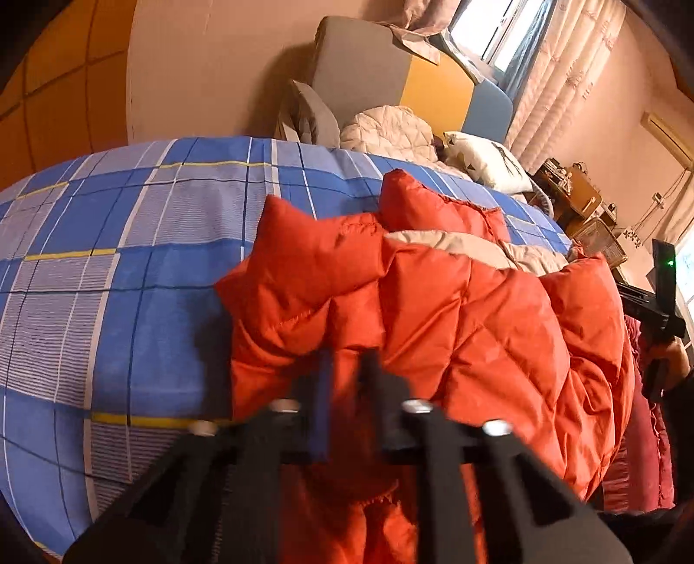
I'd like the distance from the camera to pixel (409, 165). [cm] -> 48 cm
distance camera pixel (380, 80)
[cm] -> 82 cm
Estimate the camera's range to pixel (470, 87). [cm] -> 92 cm
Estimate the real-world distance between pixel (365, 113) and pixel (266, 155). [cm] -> 60 cm
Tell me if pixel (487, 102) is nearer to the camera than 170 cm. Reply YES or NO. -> YES
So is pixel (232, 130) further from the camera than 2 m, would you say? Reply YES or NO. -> NO
